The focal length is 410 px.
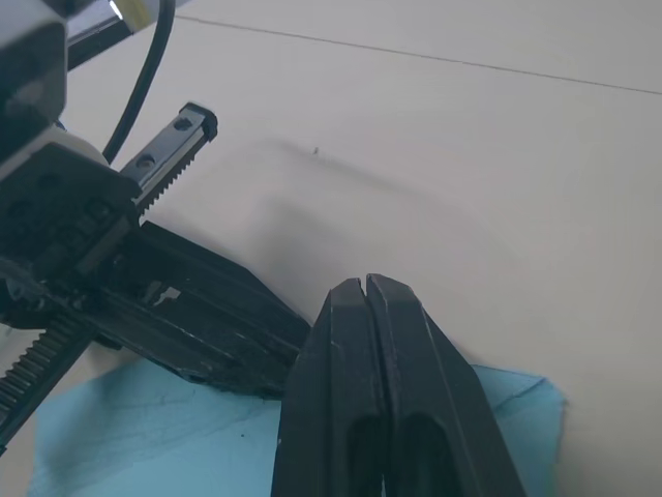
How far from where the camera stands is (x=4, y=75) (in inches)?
3.12

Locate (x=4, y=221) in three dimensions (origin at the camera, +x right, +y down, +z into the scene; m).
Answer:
(-0.080, -0.006, 0.098)

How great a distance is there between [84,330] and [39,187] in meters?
0.043

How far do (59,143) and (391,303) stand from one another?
4.02 inches

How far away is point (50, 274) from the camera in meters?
0.100

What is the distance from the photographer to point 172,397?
0.129 meters

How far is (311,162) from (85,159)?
126 millimetres

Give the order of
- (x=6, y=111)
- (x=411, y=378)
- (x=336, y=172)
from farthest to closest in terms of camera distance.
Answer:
1. (x=336, y=172)
2. (x=6, y=111)
3. (x=411, y=378)

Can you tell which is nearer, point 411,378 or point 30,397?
point 411,378

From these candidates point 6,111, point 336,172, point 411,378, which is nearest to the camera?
point 411,378

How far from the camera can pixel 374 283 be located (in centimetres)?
8.6

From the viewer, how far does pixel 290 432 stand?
0.189 ft

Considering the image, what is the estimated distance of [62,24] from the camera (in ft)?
0.267

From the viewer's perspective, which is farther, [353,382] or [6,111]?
[6,111]

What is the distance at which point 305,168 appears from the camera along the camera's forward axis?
0.218 meters

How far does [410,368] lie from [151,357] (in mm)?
76

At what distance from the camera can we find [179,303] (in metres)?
0.112

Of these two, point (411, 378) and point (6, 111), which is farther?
point (6, 111)

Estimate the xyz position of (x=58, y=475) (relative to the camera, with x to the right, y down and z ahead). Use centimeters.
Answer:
(-8.7, 7.3, 12.8)

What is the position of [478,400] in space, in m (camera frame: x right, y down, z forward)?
(0.023, 0.023, 0.061)

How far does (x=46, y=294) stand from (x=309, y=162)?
144mm

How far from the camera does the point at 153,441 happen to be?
124mm

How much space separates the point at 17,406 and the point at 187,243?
0.207 ft
